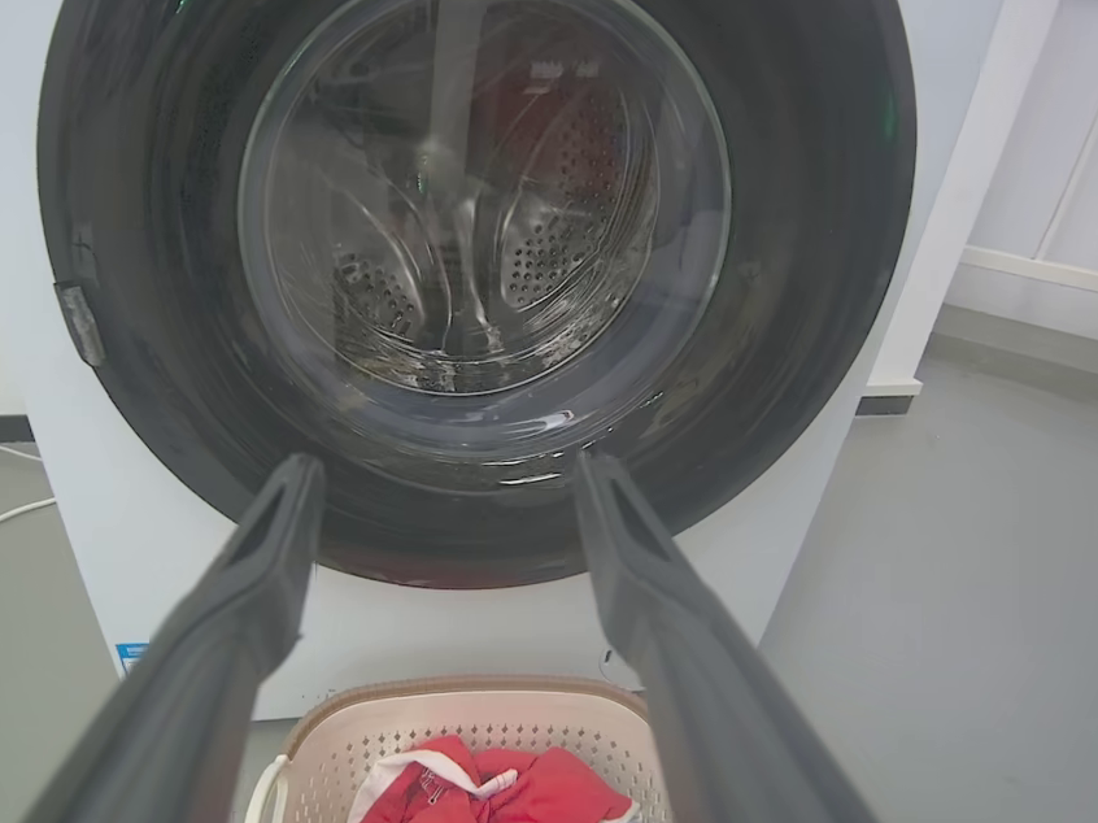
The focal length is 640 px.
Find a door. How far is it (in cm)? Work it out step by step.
Location: (171, 304)
Opposite edges: (53, 284), (890, 284)
Apparent size = 890 - 53 = 837 px
Physical size: about 48.7 cm
Depth = focal length * physical size / apparent size = 640 * 48.7 / 837 = 37.2 cm
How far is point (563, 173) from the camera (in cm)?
41.6
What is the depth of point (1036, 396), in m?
1.346
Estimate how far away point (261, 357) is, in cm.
42.0
